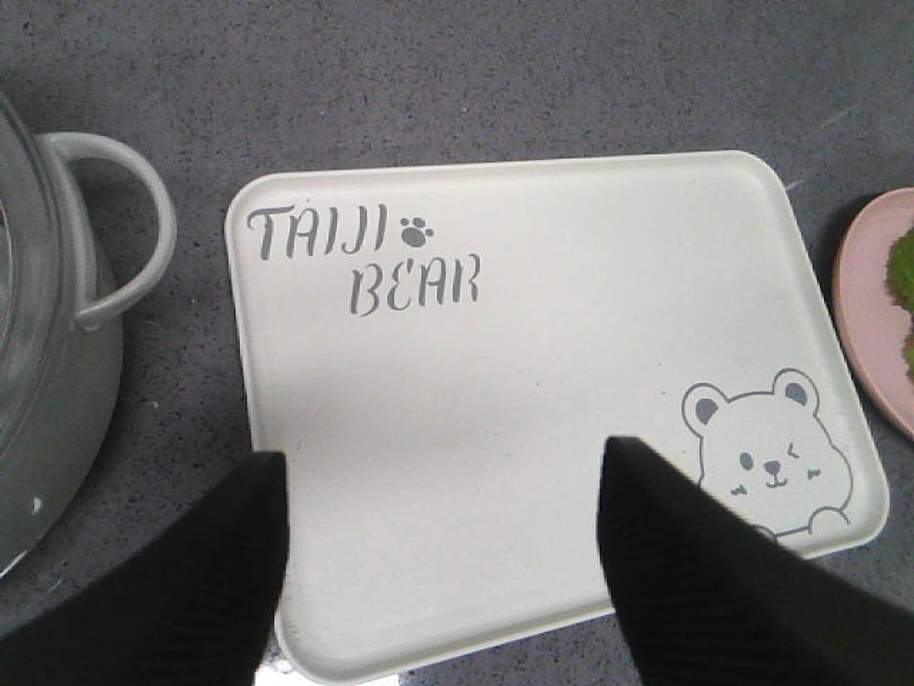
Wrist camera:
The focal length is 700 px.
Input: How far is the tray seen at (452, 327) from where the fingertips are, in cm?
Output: 28.2 centimeters
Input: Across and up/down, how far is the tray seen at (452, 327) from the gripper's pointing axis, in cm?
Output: 1.2 centimeters to the right and 8.4 centimeters down
